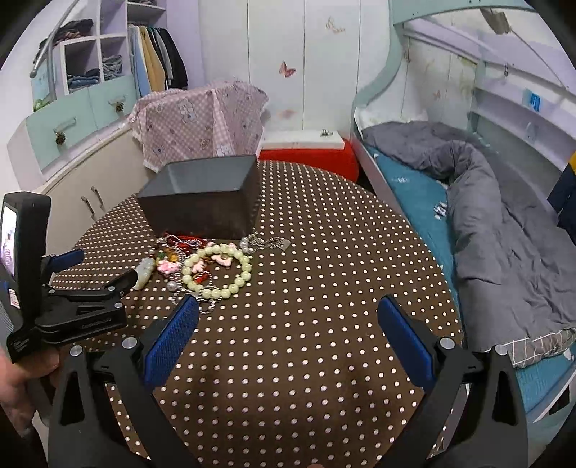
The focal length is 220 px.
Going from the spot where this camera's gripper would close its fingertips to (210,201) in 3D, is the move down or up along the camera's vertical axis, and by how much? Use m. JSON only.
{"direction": "up", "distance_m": 0.072}

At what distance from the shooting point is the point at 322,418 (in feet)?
0.387

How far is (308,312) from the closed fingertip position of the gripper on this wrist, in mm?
69

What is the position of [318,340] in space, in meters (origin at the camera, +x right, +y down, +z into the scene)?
(0.026, 0.087, 0.167)

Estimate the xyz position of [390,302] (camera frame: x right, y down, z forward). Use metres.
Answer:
(0.050, 0.033, 0.096)

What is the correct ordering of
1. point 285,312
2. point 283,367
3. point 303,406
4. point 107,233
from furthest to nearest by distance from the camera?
1. point 107,233
2. point 285,312
3. point 283,367
4. point 303,406

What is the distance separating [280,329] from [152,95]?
130.6cm

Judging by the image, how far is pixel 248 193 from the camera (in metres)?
0.245

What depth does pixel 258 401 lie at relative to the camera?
13.0 cm

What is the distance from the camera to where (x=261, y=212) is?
11.78 inches

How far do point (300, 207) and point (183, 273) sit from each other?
174 mm

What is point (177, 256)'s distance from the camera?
226 mm

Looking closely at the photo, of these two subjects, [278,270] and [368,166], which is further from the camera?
[368,166]

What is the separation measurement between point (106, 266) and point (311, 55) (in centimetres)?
167.1

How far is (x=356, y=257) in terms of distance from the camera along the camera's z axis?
234 millimetres

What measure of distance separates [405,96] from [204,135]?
1494mm

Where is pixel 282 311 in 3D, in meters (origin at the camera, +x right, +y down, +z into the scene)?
(-0.004, 0.068, 0.190)

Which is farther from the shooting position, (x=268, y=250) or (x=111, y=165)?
(x=111, y=165)

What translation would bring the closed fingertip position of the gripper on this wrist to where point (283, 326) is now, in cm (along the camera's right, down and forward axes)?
(-0.4, 4.1, 5.0)

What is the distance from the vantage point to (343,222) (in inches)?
10.91

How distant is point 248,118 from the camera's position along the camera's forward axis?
1.212 metres

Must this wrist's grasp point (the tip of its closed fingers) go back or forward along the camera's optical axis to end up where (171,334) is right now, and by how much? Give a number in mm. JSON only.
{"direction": "back", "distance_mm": 54}

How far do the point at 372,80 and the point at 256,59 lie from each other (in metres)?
0.860

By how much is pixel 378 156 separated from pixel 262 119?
3.021ft

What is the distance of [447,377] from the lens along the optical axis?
0.044m

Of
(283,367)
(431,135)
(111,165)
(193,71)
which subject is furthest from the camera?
(193,71)

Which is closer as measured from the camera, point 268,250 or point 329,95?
point 268,250
